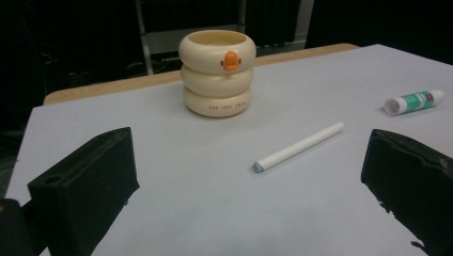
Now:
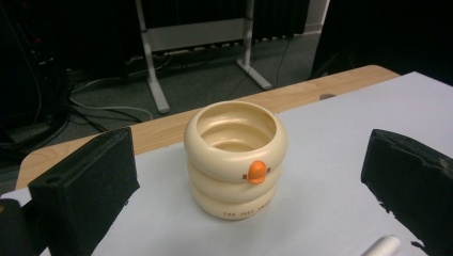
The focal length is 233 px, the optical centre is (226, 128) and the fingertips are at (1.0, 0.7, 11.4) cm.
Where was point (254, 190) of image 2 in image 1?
[231, 83]
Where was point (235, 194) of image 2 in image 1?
[216, 84]
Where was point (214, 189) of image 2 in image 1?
[199, 82]
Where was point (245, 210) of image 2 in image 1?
[225, 104]
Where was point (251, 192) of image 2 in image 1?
[229, 84]
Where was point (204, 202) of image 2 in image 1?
[193, 101]
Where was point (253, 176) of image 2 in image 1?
[228, 63]
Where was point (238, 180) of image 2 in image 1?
[218, 70]
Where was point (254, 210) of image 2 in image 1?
[233, 106]
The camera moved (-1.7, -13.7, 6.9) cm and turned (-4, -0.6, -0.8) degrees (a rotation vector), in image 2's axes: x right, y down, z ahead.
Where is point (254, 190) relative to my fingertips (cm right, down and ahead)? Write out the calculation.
Same point in image 1: (231, 83)
Lens distortion: small
Without the rotation = (231, 83) rotated by (4, 0.6, 0.8) degrees = (234, 66)
Disparity in y = 66 - 190 = -124 px
Pixels from centre = 66 - 128 = -62 px
Depth = (focal length * move down - pixels from centre * move ahead) / disparity = (233 * (-13.7) - (-62) * 6.9) / (-124) = (-3192.1 - (-427.8)) / (-124) = -2764.3 / (-124) = 22.3 cm
Right of the camera = (x - centre x) * depth / focal length = (254 - 226) * 22.3 / 233 = 2.7 cm
Down from the camera = (y - centre y) * depth / focal length = (190 - 128) * 22.3 / 233 = 5.9 cm
From the fingertips = (right, down, depth) - fingertips = (2.7, 5.9, 22.3) - (1.0, 0.7, 11.4) = (1.7, 5.2, 10.9) cm
Is that point where the fingertips would close? no
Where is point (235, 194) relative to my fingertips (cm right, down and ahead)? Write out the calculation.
Same point in image 1: (216, 84)
Lens distortion: small
Without the rotation = (216, 84) rotated by (4, 0.6, 0.8) degrees = (219, 67)
Disparity in y = 67 - 194 = -127 px
Pixels from centre = 67 - 128 = -61 px
Depth = (focal length * move down - pixels from centre * move ahead) / disparity = (233 * (-13.7) - (-61) * 6.9) / (-127) = (-3192.1 - (-420.9)) / (-127) = -2771.2 / (-127) = 21.8 cm
Right of the camera = (x - centre x) * depth / focal length = (235 - 226) * 21.8 / 233 = 0.8 cm
Down from the camera = (y - centre y) * depth / focal length = (194 - 128) * 21.8 / 233 = 6.2 cm
From the fingertips = (right, down, depth) - fingertips = (0.8, 6.2, 21.8) - (1.0, 0.7, 11.4) = (-0.2, 5.5, 10.4) cm
Is that point where the fingertips would close? no
